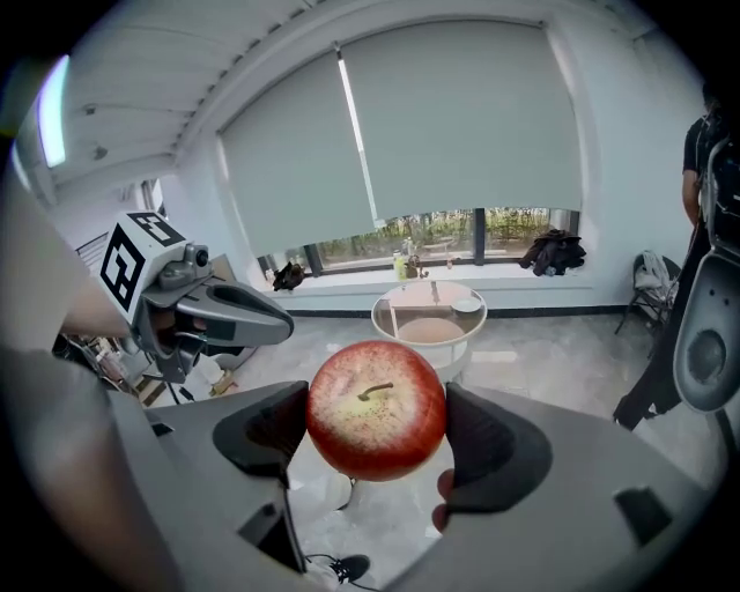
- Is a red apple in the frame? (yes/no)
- yes
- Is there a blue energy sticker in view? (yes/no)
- no
